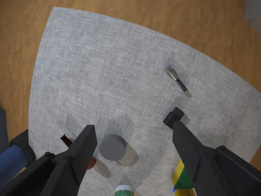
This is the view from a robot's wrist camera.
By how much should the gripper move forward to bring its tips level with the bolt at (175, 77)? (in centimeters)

~8.4 cm

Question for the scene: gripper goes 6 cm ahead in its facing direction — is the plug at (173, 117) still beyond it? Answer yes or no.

Yes

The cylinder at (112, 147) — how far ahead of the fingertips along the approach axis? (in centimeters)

~7.4 cm

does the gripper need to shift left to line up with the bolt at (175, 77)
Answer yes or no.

No

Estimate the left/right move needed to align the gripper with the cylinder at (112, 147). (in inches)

Left by 1.4 in

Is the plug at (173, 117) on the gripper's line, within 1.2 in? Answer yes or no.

No

